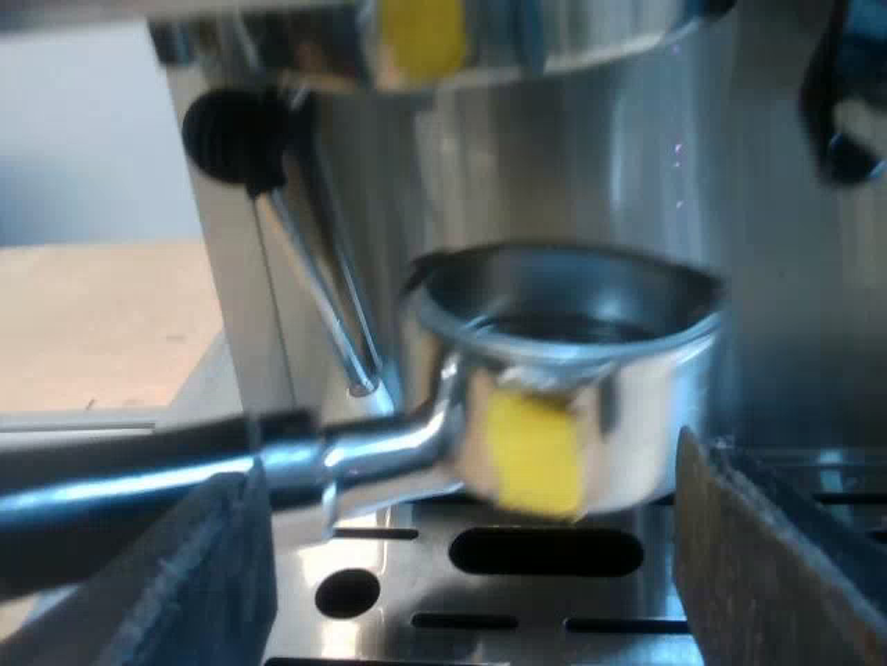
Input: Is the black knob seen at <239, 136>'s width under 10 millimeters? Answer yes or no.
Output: No
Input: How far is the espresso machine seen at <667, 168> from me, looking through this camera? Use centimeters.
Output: 23.6 centimeters
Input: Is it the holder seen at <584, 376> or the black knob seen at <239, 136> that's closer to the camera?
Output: The holder
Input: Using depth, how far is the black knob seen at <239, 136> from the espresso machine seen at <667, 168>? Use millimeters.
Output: 117 millimeters
